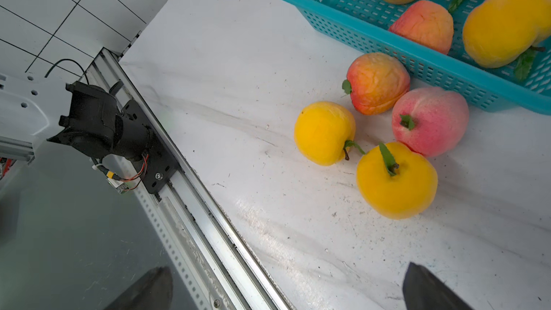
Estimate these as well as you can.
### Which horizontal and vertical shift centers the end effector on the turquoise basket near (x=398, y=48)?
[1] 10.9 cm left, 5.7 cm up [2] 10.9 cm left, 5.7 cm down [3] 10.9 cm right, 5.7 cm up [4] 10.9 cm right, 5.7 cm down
[3]

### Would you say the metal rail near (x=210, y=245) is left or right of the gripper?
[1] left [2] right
[1]

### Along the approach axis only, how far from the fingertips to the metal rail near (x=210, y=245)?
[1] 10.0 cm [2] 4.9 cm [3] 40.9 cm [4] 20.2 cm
[4]

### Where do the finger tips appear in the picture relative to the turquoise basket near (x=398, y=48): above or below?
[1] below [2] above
[1]

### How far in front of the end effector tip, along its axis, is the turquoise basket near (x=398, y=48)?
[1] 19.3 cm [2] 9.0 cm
[1]

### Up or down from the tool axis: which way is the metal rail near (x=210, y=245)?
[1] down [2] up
[1]

